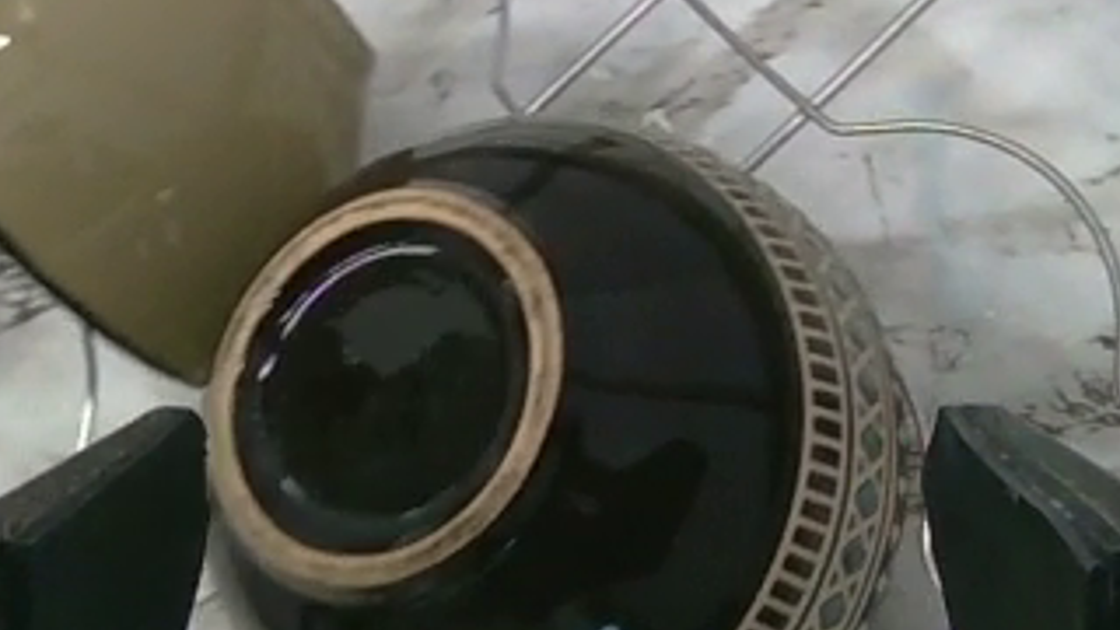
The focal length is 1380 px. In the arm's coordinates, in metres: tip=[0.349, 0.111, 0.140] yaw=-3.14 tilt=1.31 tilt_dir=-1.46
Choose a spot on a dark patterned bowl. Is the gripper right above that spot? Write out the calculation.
Dark patterned bowl: pixel (565, 449)
Where the gripper would land: (651, 482)
Gap right in the picture ≈ -0.008 m
Gap up in the picture ≈ 0.004 m
Picture right, in the arm's axes = (cos(yaw), sin(yaw)) = (cos(-3.14), sin(-3.14)) = (-1.000, -0.002)
Picture up, in the arm's axes = (-sin(yaw), cos(yaw)) = (0.002, -1.000)
Move = gap right × picture right + gap up × picture up = -0.008 × (-1.000, -0.002) + 0.004 × (0.002, -1.000) = (0.008, -0.004) m
Goal = tip + move = (0.349, 0.111) + (0.008, -0.004) = (0.357, 0.107) m
Distance to move = √(0.008² + (-0.004)²) = 0.009 m
Lined up (within 0.02 m)? 0.009 < 0.02, so yes
